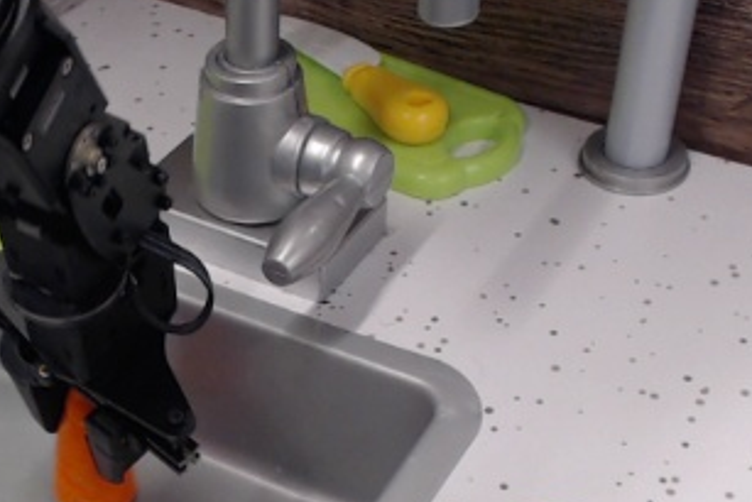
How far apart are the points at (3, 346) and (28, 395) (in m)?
0.029
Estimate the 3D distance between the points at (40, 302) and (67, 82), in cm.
9.6
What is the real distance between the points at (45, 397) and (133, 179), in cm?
14.5
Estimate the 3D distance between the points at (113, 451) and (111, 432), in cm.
1.1
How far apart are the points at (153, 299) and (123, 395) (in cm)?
3.3
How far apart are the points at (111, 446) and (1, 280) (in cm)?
7.6
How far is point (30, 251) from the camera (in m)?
0.432
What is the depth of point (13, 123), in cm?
36.0
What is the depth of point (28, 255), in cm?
43.6
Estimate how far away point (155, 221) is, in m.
0.449
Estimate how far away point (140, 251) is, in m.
0.461
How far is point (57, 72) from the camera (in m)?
0.362
